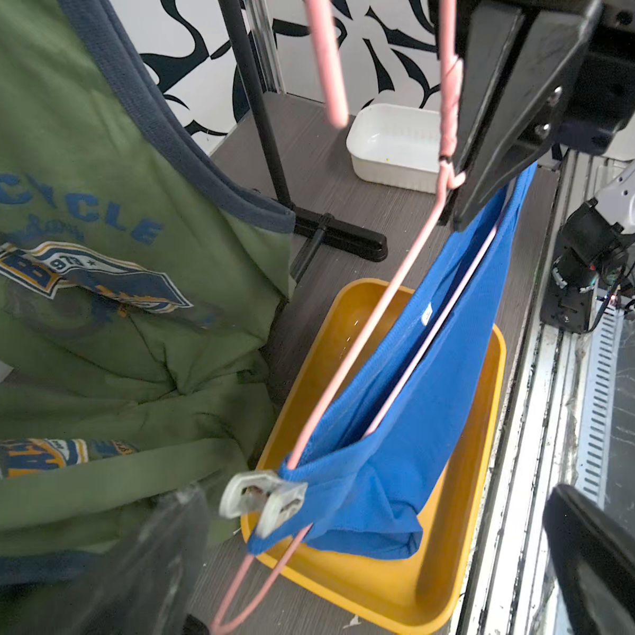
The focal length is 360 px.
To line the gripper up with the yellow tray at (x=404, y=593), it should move 39 mm to the right and 376 mm down.
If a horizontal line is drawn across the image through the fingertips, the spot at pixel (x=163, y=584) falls below it.
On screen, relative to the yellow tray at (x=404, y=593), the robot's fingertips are higher.
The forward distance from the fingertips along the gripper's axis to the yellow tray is 163 mm.
